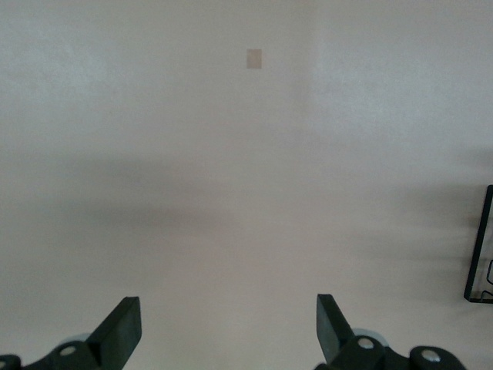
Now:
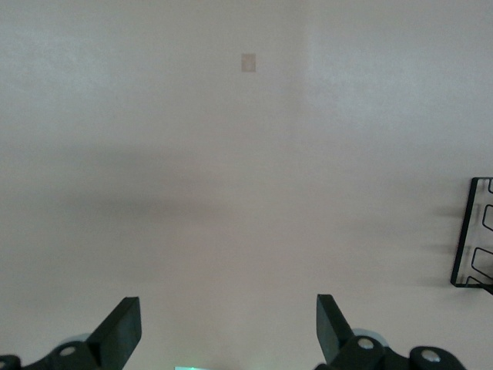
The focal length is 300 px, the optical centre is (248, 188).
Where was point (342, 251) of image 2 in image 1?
[349, 261]
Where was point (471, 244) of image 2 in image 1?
[487, 256]
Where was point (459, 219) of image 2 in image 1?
[474, 229]
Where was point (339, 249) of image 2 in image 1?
[345, 258]
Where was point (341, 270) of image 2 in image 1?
[347, 282]
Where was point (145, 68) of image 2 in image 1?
[145, 62]
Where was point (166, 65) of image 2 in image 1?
[167, 60]
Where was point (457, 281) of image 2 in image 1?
[472, 296]
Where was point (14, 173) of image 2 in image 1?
[2, 170]
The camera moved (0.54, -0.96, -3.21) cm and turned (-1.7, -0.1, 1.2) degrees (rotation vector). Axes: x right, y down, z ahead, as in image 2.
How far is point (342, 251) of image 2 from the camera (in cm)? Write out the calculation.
Match in image 1: (349, 261)
Lens distortion: small
Corrected for the turn = (349, 261) rotated by (1.7, 0.1, -1.2) degrees = (350, 250)
Parallax in x = 350 - 342 = 8 px, too small to triangulate
Depth ~ 58.7 cm
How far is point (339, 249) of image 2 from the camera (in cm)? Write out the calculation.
Match in image 1: (345, 258)
Lens distortion: small
Corrected for the turn = (345, 258) rotated by (1.7, 0.1, -1.2) degrees = (346, 247)
Parallax in x = 346 - 339 = 7 px, too small to triangulate
Depth ~ 58.6 cm
